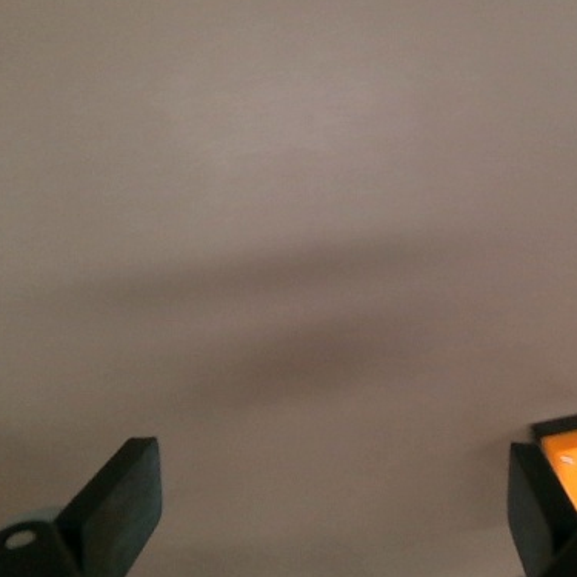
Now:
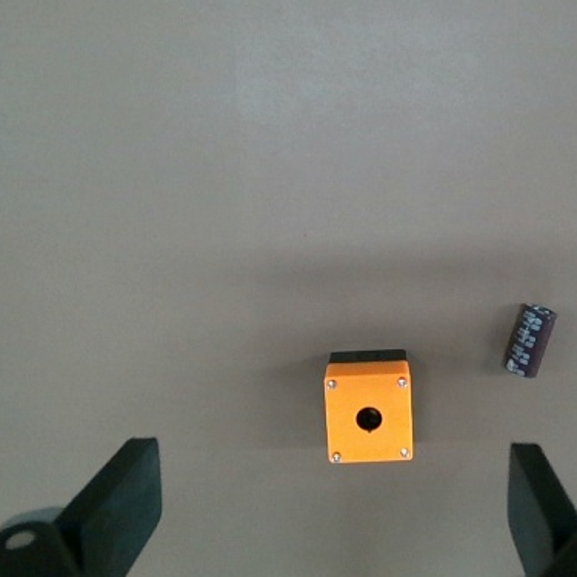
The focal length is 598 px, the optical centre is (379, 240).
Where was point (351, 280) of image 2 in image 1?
[544, 350]
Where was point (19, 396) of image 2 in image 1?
[212, 524]
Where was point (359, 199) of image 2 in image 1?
[546, 270]
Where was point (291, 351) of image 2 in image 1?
[491, 429]
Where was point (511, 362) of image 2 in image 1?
out of view
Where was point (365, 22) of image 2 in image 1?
[541, 101]
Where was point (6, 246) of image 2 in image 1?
[192, 367]
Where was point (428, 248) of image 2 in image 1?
out of view
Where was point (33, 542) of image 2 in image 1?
on the gripper
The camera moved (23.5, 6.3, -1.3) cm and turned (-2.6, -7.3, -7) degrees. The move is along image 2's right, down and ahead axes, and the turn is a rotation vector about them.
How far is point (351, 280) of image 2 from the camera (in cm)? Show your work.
In image 1: (544, 350)
Lens distortion: small
Corrected for the turn = (544, 350) rotated by (2.6, 7.3, 7) degrees = (614, 351)
Disparity in x = 614 - 351 = 263 px
Pixels from centre = 614 - 379 = 235 px
Depth = (focal length · move right - pixels from centre · move ahead) / disparity = (598 · 23.5 - 235 · (-1.3)) / 263 = (14053 - (-305.5)) / 263 = 14358.5 / 263 = 54.6 cm
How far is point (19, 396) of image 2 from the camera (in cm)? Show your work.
In image 1: (212, 524)
Lens distortion: small
Corrected for the turn = (212, 524) rotated by (2.6, 7.3, 7) degrees = (264, 467)
Disparity in x = 264 - 19 = 245 px
Pixels from centre = 264 - 379 = -115 px
Depth = (focal length · move right - pixels from centre · move ahead) / disparity = (598 · 23.5 - (-115) · (-1.3)) / 245 = (14053 - 149.5) / 245 = 13903.5 / 245 = 56.7 cm
